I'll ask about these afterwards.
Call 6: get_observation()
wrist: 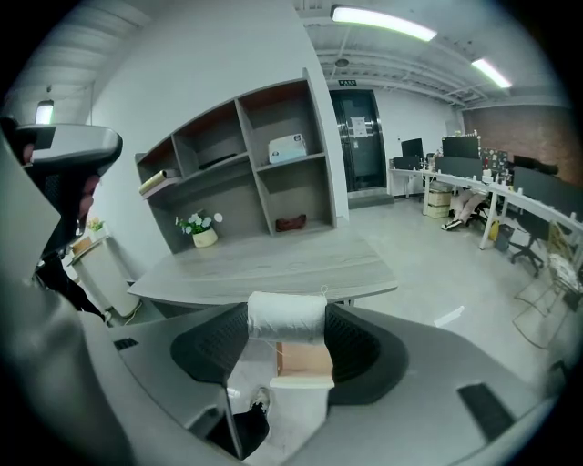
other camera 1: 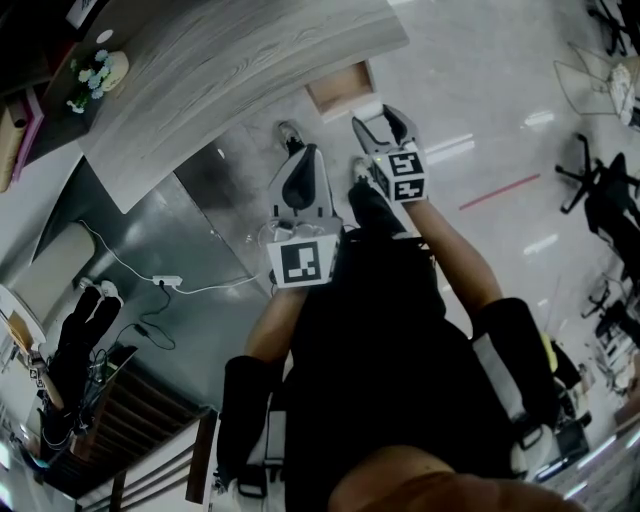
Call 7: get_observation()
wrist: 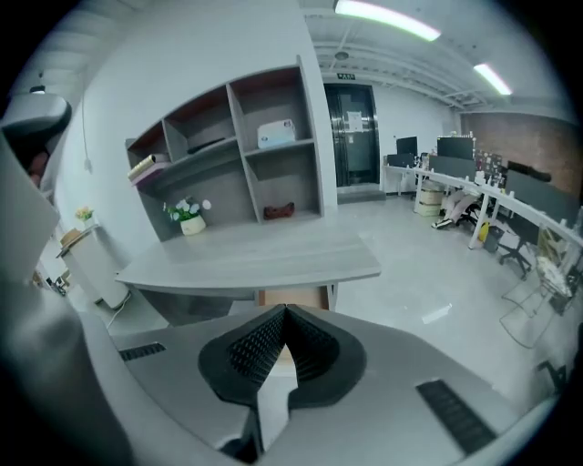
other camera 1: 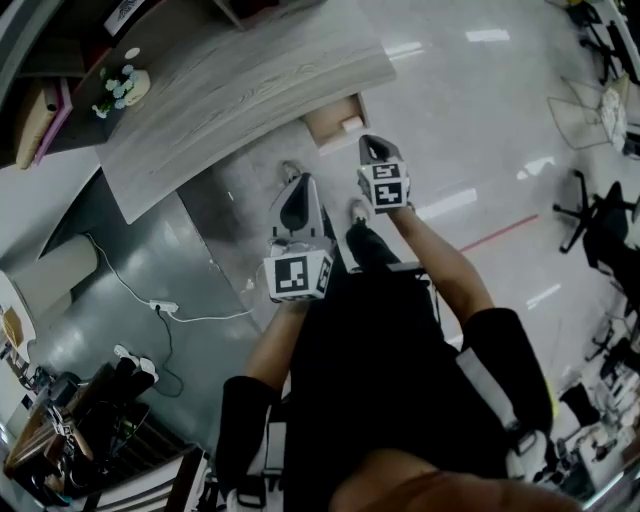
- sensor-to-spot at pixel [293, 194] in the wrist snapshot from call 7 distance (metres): 0.410
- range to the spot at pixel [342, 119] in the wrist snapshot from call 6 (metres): 1.507
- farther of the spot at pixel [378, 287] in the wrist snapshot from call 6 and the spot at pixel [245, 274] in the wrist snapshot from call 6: spot at pixel [245, 274] in the wrist snapshot from call 6
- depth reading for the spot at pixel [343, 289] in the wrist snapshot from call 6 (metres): 0.179
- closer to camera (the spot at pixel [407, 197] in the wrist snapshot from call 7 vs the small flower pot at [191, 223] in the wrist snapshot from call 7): small flower pot at [191, 223] in the wrist snapshot from call 7
